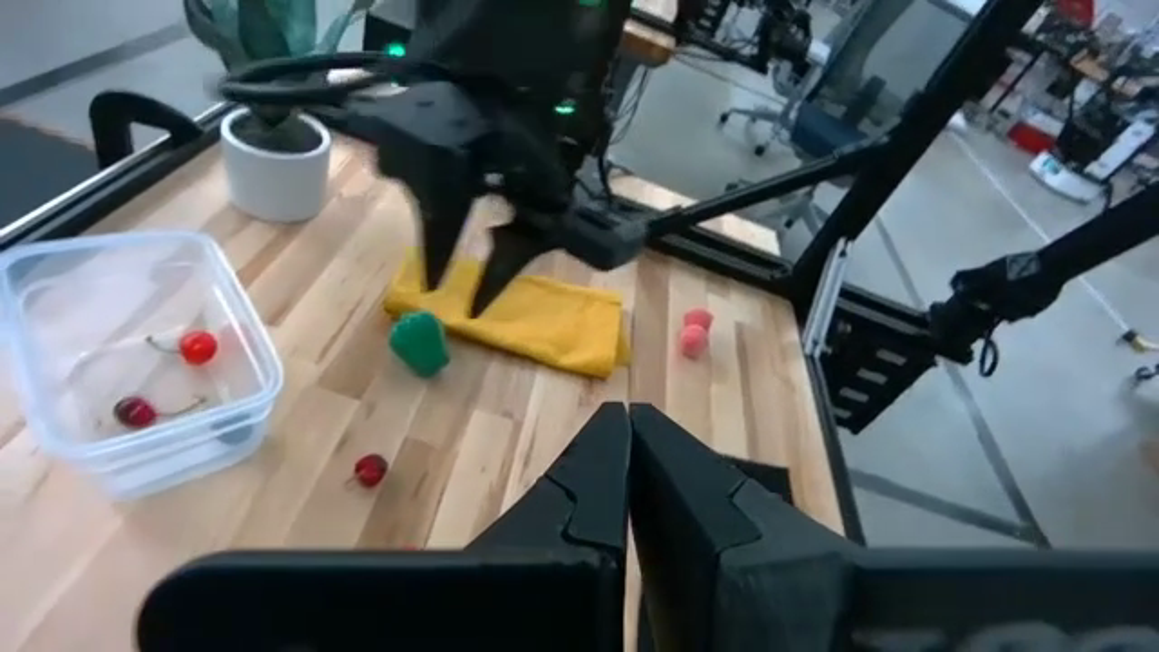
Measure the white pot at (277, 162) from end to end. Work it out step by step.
Actual size: about 9.1 cm
Edge pixels: (267, 219), (277, 124)
Size in the image = sqrt((277 - 267)^2 + (219 - 124)^2) = 96 px
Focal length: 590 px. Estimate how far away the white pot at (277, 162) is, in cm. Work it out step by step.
Depth = focal length * actual size / size in the image = 590 * 9.1 / 96 = 55.9 cm
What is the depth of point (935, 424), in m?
2.248
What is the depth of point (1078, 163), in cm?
436.3
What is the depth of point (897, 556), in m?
0.035
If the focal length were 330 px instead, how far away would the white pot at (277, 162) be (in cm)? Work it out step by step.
Depth = focal length * actual size / size in the image = 330 * 9.1 / 96 = 31.3 cm
